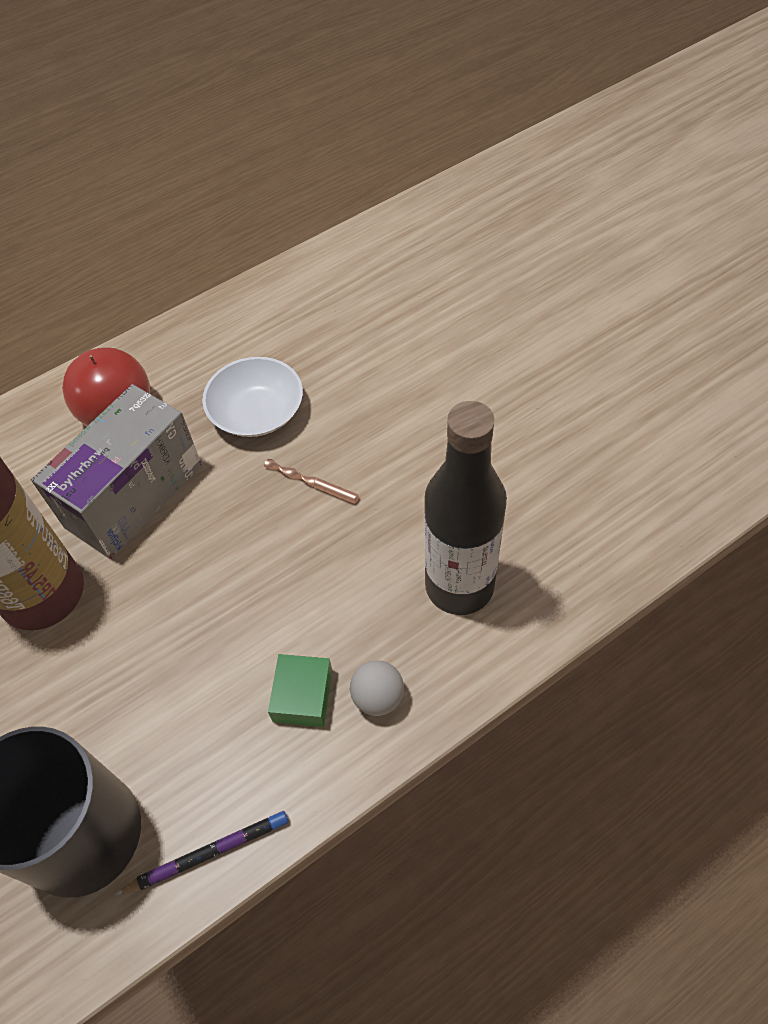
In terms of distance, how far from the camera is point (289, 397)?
861 millimetres

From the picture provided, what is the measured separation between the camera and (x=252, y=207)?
220.2 centimetres

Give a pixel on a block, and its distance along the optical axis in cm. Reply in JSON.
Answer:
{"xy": [300, 690], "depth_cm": 68.5}

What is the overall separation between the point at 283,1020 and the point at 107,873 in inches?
31.38

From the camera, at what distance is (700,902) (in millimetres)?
1319

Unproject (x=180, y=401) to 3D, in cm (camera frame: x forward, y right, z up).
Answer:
(87.7, -20.4, 11.1)

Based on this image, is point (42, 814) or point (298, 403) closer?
point (42, 814)

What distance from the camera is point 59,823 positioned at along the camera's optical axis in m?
0.659

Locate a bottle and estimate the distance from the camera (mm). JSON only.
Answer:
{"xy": [464, 515], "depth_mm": 614}

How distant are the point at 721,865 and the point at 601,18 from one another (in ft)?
7.740

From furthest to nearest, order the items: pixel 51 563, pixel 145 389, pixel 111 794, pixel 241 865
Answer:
pixel 145 389
pixel 51 563
pixel 241 865
pixel 111 794

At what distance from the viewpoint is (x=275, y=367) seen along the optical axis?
86.7 cm

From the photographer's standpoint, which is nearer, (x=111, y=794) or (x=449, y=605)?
(x=111, y=794)

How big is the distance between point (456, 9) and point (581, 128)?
1.879 m

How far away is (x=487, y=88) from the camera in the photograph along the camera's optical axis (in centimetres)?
242.4

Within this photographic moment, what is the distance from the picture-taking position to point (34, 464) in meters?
0.843

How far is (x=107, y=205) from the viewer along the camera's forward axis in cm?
223.0

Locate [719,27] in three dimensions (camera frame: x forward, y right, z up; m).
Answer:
(2.532, 0.973, 1.406)

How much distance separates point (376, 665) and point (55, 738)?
236 millimetres
